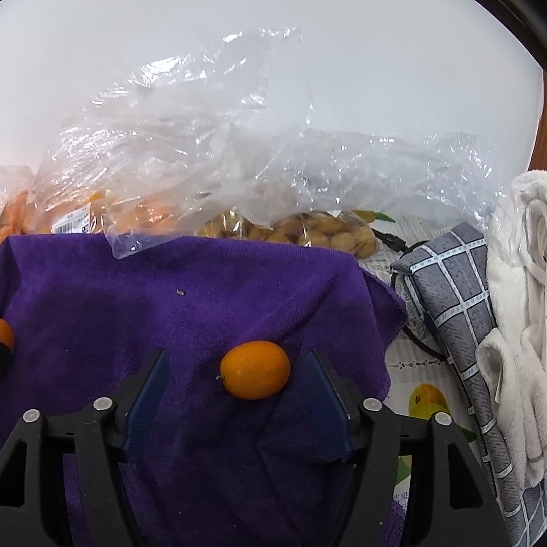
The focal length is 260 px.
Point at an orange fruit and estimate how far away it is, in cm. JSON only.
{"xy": [254, 369], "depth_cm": 12.1}
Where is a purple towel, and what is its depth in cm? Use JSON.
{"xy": [226, 471], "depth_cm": 10.6}
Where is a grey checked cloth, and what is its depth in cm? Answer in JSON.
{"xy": [443, 272], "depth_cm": 14.8}
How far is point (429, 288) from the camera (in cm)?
14.6
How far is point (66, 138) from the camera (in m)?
0.20
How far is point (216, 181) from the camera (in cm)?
17.3
